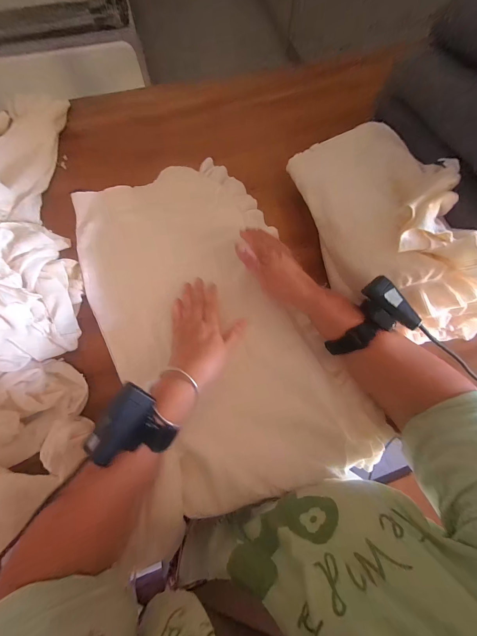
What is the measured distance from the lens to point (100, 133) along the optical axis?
20.06 inches

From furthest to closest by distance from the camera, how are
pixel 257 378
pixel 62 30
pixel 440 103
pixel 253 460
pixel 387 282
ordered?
pixel 62 30 > pixel 440 103 > pixel 257 378 > pixel 253 460 > pixel 387 282

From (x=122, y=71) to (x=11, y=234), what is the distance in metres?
1.092

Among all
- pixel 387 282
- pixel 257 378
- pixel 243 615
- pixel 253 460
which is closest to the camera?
pixel 243 615

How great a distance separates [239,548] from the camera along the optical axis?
10.34 inches

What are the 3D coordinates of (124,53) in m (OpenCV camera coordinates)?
(-0.445, -1.029, 0.981)

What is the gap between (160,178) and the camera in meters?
0.437

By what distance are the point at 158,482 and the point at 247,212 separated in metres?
0.414

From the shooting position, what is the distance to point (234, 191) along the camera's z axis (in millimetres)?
448

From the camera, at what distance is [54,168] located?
0.462 m

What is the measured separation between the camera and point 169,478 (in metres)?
0.299

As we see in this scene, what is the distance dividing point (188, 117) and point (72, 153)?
0.252m

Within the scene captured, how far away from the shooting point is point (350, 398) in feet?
1.096

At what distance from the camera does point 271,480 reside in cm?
30.7

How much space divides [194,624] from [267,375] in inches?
9.32

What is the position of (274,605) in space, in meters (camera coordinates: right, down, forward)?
(0.030, 0.238, 0.209)

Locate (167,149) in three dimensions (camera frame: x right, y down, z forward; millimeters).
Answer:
(-158, -375, 562)

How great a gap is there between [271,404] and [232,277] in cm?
19.2

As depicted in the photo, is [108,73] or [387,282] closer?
[387,282]

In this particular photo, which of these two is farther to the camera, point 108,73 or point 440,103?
point 108,73

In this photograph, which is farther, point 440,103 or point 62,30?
point 62,30

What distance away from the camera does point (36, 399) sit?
1.022 ft

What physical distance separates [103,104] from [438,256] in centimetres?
66.5
